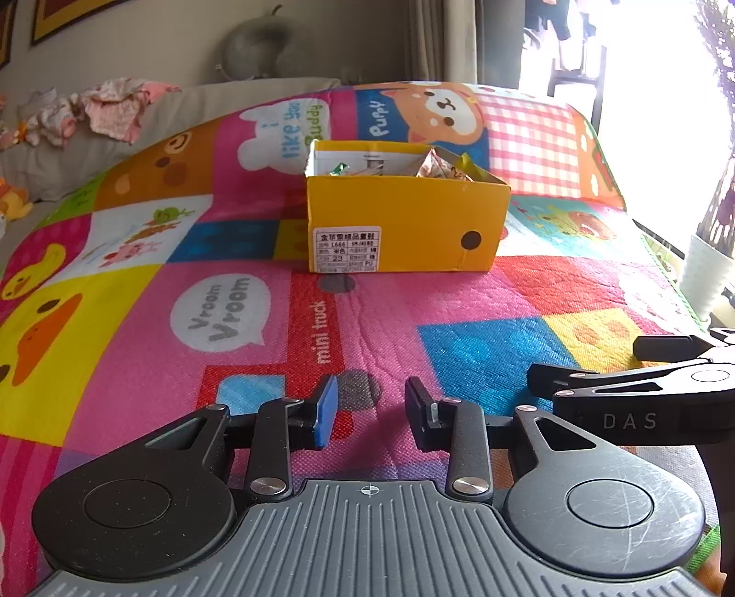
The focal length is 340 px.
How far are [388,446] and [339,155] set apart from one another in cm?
33.7

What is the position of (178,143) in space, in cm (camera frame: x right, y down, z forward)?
(-27.8, -23.4, 40.7)

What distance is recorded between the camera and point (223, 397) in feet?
0.520

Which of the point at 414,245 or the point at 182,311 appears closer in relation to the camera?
the point at 182,311

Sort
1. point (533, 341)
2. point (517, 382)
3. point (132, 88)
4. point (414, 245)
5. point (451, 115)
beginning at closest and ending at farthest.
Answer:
point (517, 382) < point (533, 341) < point (414, 245) < point (451, 115) < point (132, 88)

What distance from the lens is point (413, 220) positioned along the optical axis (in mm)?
248

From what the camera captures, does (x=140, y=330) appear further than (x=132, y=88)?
No

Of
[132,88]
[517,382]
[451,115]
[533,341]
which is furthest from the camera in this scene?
[132,88]

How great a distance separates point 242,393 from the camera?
163mm

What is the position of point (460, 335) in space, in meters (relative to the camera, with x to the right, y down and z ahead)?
(0.058, 0.020, 0.214)

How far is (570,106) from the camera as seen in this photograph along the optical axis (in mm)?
494

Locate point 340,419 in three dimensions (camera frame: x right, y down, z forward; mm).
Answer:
(-13, 55, 156)

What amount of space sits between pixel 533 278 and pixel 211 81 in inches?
49.08

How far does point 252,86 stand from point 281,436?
1.147 metres

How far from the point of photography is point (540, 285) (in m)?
0.274

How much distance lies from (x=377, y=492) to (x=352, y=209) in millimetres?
205

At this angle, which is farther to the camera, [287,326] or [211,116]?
[211,116]

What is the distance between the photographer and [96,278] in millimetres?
246

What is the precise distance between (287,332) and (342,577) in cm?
17.4

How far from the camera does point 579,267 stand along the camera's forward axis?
31.1 cm

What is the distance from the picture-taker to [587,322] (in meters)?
0.232

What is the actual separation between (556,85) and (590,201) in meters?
2.718

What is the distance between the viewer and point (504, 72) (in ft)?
2.672
